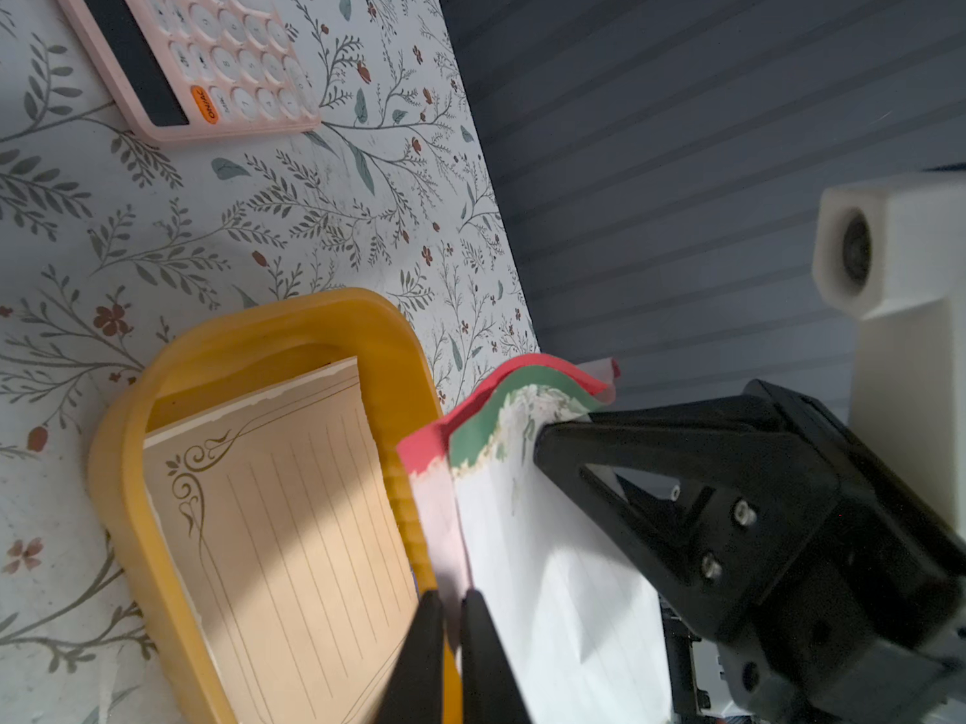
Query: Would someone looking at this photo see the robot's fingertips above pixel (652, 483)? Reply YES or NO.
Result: NO.
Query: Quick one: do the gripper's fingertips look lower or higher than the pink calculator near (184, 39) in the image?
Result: Lower.
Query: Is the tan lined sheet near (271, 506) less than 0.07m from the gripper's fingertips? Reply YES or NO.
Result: NO.
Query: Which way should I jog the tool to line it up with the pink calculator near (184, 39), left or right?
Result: left
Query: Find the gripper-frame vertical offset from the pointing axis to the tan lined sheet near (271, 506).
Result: 0.068m down.
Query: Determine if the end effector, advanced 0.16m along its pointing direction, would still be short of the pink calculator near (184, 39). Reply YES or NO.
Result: YES.
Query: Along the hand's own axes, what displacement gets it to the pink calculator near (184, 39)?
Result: 0.132m to the left, 0.126m up, 0.200m forward.
